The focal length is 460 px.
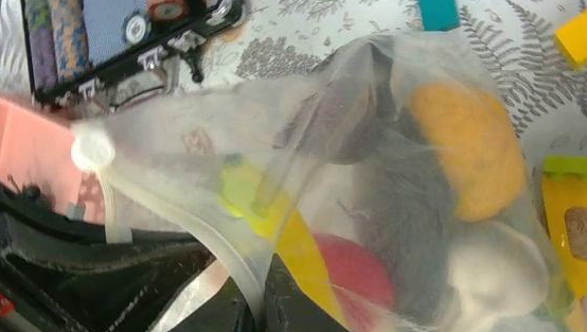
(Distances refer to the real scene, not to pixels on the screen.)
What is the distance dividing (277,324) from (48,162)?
0.578 meters

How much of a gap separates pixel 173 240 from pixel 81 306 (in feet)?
0.186

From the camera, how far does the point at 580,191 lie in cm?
29.6

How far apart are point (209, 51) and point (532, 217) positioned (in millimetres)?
323

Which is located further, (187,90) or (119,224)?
(187,90)

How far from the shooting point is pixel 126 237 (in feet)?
0.728

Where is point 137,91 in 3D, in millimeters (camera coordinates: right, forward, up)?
(-173, 504, 81)

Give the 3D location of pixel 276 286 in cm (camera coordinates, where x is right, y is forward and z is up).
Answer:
(-0.4, 10.8, -2.9)

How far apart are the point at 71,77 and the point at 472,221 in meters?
0.434

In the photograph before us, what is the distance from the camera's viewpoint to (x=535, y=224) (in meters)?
0.300

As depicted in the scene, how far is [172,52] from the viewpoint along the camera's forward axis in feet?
1.486

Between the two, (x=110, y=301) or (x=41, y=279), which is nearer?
(x=41, y=279)

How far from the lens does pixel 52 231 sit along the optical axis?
19.7 cm

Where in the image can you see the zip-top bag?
(234,125)

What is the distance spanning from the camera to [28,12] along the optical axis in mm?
535

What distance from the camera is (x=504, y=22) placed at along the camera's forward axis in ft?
1.119

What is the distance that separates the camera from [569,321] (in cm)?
29.1

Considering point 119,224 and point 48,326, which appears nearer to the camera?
point 48,326
